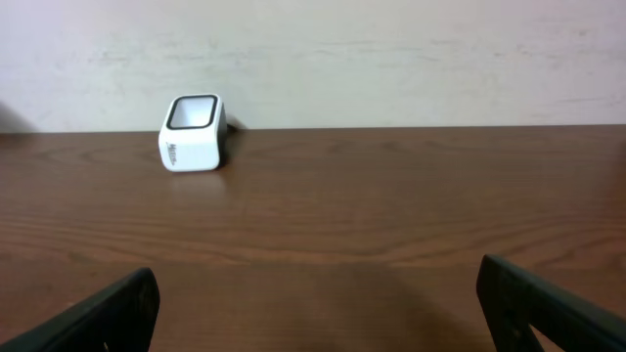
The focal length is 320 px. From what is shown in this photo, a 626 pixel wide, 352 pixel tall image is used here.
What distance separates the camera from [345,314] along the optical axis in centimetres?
26.9

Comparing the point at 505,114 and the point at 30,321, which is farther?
the point at 505,114

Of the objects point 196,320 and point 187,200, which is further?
point 187,200

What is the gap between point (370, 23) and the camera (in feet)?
1.665

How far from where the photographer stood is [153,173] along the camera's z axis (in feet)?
1.609

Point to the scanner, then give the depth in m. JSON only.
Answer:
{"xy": [193, 134], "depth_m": 0.466}

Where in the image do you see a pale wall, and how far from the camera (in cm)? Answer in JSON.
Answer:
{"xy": [391, 59], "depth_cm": 53.3}

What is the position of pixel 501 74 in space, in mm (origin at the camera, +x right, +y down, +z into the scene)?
(324, -169, 534)

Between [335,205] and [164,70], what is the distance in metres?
0.414

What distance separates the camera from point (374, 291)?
28.7 centimetres

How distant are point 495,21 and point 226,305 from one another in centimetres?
55.3

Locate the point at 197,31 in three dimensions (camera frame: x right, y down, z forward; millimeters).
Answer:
(-191, -242, 535)

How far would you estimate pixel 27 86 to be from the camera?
61.3cm

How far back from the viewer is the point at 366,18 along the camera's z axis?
504 millimetres

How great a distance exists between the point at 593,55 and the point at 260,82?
0.550 meters

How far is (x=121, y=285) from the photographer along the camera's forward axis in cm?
7.9

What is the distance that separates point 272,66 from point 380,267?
0.396m

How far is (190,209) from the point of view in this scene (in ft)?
1.342
